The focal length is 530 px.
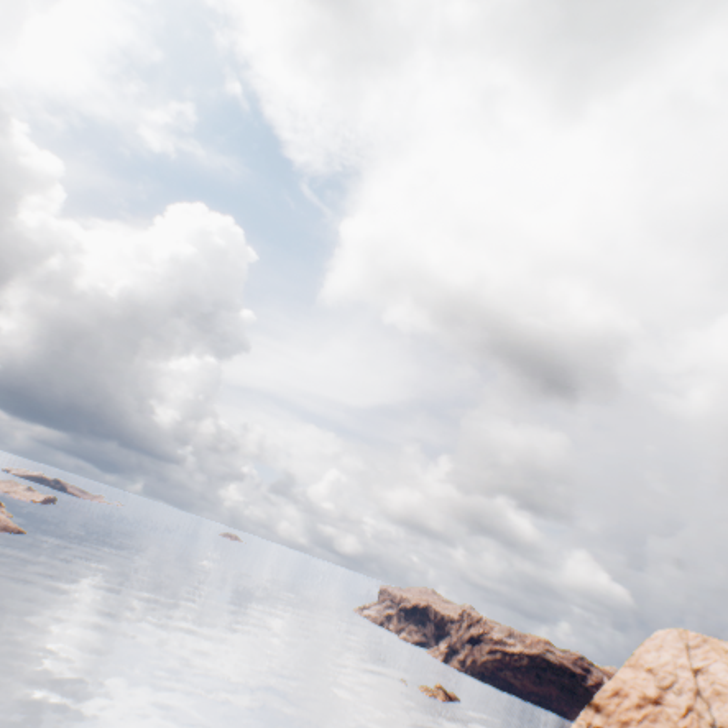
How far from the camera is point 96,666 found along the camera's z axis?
6631cm

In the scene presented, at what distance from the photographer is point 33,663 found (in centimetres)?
6073

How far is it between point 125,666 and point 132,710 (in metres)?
13.0

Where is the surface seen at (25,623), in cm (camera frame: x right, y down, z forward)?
(-4604, 3469, 7155)

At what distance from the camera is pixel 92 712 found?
54724 mm

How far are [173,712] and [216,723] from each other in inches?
201

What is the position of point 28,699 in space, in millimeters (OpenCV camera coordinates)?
(-33078, 32510, 52457)

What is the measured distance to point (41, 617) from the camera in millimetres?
76323

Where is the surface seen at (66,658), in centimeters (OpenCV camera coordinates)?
(-3674, 3563, 6542)

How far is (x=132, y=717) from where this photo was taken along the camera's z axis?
186 feet

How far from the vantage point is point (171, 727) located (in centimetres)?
5798

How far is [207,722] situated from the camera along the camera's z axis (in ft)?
205

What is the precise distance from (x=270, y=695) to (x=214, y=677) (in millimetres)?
8477

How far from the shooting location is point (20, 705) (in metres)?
50.7

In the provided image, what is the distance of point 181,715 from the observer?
2428 inches
